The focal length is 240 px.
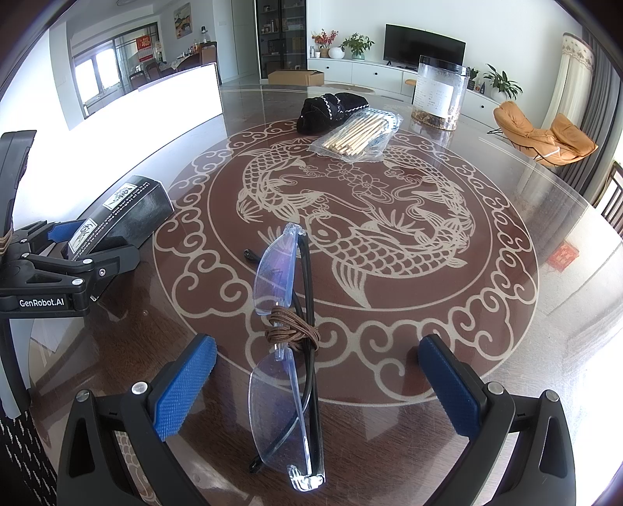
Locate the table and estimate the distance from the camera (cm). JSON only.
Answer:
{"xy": [506, 311], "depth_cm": 12.1}

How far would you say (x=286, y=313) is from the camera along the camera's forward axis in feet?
0.353

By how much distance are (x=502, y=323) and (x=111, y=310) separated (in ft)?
0.871

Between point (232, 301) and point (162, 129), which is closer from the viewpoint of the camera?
point (232, 301)

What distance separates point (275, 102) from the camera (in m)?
0.361

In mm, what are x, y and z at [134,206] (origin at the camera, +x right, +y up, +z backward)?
(-135, 46, -137)

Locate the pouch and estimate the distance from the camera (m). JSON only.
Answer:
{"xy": [331, 109], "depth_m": 0.237}

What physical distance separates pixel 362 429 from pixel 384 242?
4.47 inches

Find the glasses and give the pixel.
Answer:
[286,350]

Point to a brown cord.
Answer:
(292,331)

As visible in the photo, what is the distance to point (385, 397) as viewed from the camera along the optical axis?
0.322 feet

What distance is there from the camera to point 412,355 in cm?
11.0

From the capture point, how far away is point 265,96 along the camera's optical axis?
39.8 centimetres

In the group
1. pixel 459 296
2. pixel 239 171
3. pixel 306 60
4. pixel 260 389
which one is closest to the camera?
pixel 260 389

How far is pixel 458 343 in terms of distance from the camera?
0.112m

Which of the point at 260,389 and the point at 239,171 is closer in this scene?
the point at 260,389

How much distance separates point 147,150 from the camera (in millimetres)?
253

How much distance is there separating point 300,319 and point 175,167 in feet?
0.788

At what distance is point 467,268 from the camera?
0.465 feet

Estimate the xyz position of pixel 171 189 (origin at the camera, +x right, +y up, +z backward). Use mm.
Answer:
(-143, 77, -199)

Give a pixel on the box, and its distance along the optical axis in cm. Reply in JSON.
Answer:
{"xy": [125, 214], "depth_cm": 13.3}

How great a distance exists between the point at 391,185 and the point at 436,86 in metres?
0.240
